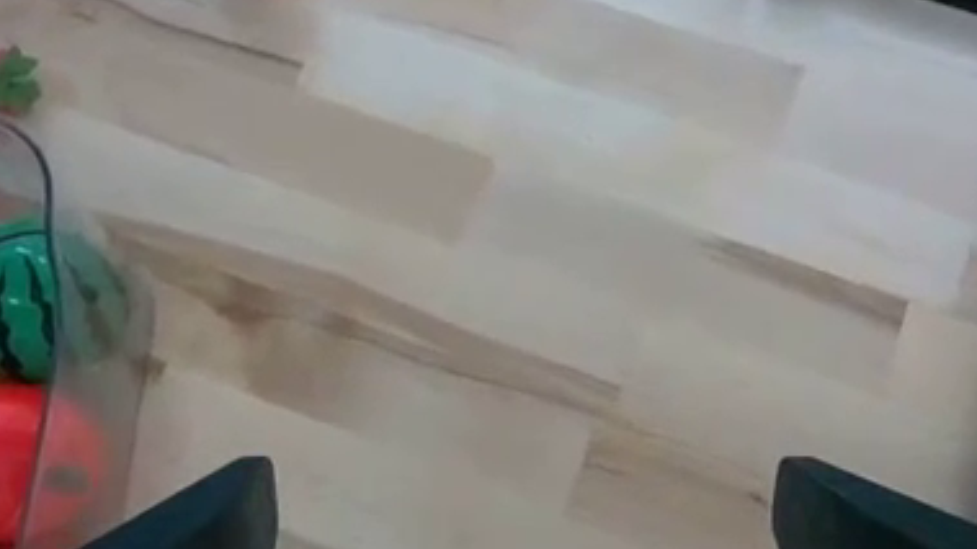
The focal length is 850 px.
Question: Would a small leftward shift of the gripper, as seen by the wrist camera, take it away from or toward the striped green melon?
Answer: Toward.

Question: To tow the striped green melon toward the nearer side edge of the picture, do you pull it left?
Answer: Yes.

